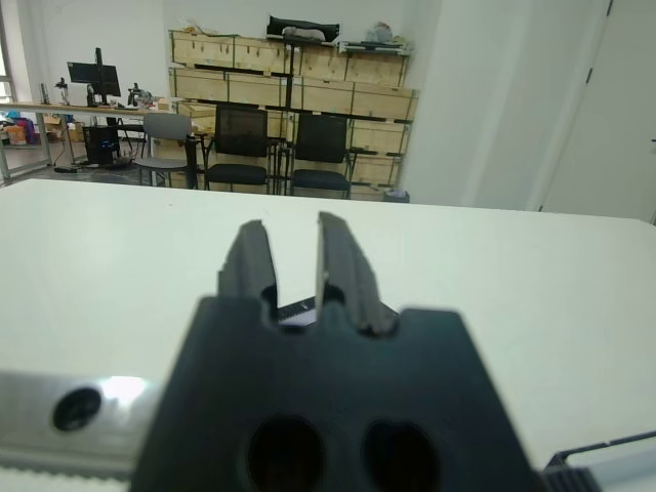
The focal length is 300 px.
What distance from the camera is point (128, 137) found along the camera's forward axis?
3125 millimetres

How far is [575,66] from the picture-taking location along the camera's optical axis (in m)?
1.873

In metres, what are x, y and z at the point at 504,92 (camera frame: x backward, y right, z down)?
(-2.106, 1.348, -1.091)

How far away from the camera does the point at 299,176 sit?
2328 mm

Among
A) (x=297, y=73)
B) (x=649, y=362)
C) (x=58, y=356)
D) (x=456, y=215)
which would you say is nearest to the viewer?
(x=58, y=356)

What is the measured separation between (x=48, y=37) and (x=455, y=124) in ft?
12.014

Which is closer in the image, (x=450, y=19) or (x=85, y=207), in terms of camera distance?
(x=85, y=207)

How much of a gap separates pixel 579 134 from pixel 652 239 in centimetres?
182.0

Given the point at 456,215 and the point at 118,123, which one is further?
the point at 118,123

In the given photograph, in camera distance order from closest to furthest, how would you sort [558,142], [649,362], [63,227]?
1. [649,362]
2. [63,227]
3. [558,142]

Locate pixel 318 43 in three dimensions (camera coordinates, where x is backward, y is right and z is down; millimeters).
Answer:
(-2452, 44, -1665)

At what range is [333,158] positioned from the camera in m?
2.513

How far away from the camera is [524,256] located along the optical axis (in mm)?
435

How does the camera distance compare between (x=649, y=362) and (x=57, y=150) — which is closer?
(x=649, y=362)

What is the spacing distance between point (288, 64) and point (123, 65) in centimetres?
156.6

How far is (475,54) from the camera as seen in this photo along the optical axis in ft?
6.953

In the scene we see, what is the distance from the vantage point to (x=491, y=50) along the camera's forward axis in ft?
6.764

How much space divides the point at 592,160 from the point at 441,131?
99.4 centimetres

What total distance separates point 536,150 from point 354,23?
71.51 inches

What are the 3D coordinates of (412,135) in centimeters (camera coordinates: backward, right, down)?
(-252.9, 83.5, -94.0)

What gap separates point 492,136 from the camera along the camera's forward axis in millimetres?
2235

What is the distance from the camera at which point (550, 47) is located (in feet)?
6.231

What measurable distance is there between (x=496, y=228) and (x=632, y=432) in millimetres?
404
